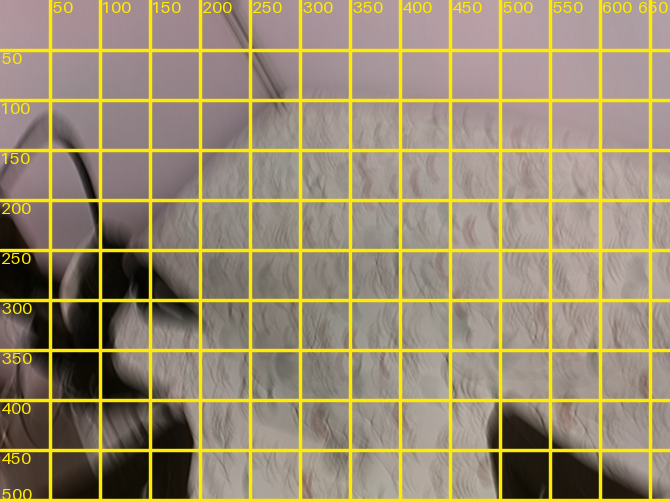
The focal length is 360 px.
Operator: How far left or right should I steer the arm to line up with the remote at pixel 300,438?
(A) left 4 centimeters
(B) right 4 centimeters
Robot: (A)
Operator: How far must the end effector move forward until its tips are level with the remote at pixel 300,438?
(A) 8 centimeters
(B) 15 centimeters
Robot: (B)
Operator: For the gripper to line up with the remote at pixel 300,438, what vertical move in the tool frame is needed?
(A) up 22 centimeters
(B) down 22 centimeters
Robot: (B)
